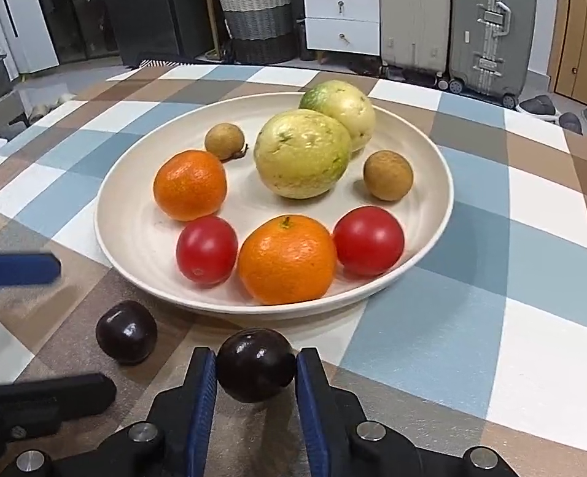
[request] Which is farther from the spot the photo was taken from, the point at (x=40, y=408) or the point at (x=538, y=182)?
[reply] the point at (x=538, y=182)
[request] How far is the point at (x=30, y=243) from the point at (x=35, y=304), in centimeters?
[reply] 6.3 cm
[request] Measure the point at (x=268, y=385) to the point at (x=538, y=182), straight line. Use centimeters.
[reply] 24.8 cm
[request] Tell me which of the point at (x=268, y=385) and the point at (x=35, y=304) sits nearer to the lens.
[reply] the point at (x=268, y=385)
[request] Please identify which of the point at (x=227, y=362) and the point at (x=30, y=243) is nearest the camera.
[reply] the point at (x=227, y=362)
[request] What is the distance between the camera and the point at (x=176, y=145), in centimeters?
[reply] 26.2 cm
